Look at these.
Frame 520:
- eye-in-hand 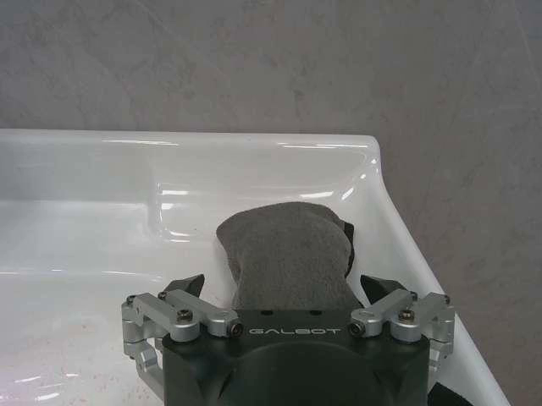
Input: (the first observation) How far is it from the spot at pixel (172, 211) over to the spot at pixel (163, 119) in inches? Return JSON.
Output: {"result_in": 3.5}
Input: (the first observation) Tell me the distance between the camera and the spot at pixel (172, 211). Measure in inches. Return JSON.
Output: {"result_in": 12.3}
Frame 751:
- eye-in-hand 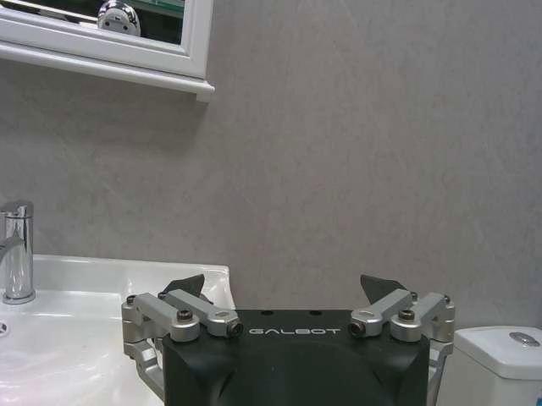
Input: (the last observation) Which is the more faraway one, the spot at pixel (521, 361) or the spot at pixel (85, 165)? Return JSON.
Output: {"result": "spot at pixel (521, 361)"}
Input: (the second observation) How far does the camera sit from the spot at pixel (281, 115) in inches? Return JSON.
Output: {"result_in": 29.6}
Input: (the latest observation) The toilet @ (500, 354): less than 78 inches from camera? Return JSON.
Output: {"result": true}
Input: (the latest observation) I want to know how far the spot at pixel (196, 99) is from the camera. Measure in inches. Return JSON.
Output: {"result_in": 27.2}
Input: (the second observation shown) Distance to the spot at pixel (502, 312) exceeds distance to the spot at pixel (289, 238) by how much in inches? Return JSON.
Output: {"result_in": 7.3}
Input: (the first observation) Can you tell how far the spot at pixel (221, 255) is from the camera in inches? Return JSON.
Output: {"result_in": 11.1}
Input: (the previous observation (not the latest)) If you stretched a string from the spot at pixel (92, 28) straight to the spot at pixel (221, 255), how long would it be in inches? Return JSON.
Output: {"result_in": 8.5}
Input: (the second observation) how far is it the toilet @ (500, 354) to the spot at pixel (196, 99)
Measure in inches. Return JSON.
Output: {"result_in": 37.9}
